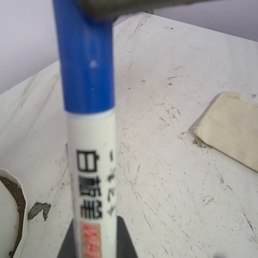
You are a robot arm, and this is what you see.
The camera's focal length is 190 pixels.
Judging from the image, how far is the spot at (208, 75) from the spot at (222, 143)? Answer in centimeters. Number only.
16.7

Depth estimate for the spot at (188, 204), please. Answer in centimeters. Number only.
26.6

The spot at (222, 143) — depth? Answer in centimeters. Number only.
31.9

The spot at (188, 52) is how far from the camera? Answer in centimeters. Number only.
48.4

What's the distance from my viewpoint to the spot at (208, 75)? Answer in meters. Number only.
0.428

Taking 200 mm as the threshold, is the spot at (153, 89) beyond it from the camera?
yep

